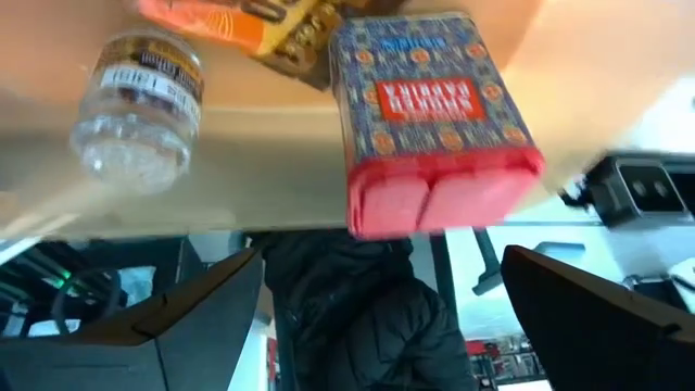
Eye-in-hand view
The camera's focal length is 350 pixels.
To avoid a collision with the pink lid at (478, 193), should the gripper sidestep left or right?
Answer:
left
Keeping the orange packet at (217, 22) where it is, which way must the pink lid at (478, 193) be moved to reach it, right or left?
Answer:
left
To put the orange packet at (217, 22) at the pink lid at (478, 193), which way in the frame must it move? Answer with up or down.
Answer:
down
